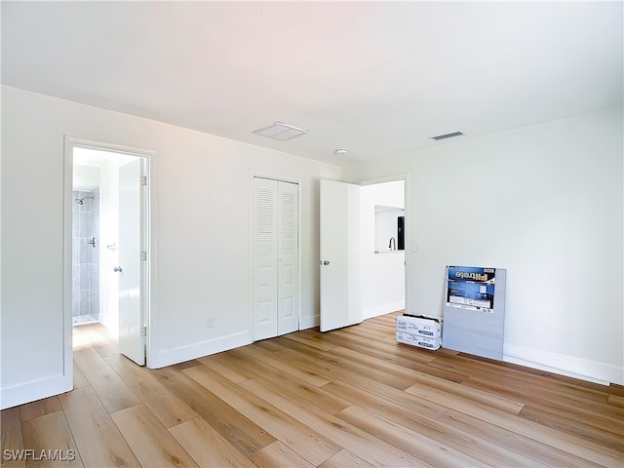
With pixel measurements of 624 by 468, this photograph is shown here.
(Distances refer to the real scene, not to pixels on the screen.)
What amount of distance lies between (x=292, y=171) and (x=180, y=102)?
1.97 metres

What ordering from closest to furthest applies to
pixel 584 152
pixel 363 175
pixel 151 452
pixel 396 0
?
pixel 396 0
pixel 151 452
pixel 584 152
pixel 363 175

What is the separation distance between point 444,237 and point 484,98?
1753 mm

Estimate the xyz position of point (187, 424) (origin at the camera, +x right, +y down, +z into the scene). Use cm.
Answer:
(-85, 130, 230)

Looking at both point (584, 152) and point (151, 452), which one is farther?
point (584, 152)

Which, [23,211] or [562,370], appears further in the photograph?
[562,370]

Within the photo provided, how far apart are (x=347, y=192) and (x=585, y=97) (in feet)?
9.33

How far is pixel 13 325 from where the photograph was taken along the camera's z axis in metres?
2.56

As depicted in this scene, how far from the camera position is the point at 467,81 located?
8.04 feet

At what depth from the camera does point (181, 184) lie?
351 centimetres

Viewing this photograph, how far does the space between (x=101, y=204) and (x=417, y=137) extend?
4640mm

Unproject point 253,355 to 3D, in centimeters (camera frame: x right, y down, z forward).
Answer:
(-64, 133, 370)

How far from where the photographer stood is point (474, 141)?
3814 millimetres

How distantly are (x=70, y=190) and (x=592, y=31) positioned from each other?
3.78 m

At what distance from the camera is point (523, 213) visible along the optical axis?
137 inches

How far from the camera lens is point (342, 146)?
4176 mm

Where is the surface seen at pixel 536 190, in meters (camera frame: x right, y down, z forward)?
(2.26, -0.44, 3.40)

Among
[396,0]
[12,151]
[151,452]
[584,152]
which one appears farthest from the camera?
[584,152]

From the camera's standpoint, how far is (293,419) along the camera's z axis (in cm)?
237

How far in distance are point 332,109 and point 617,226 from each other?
8.83ft

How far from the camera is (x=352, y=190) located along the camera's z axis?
16.6ft

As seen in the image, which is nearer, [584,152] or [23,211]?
[23,211]

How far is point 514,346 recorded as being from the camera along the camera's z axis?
351 centimetres
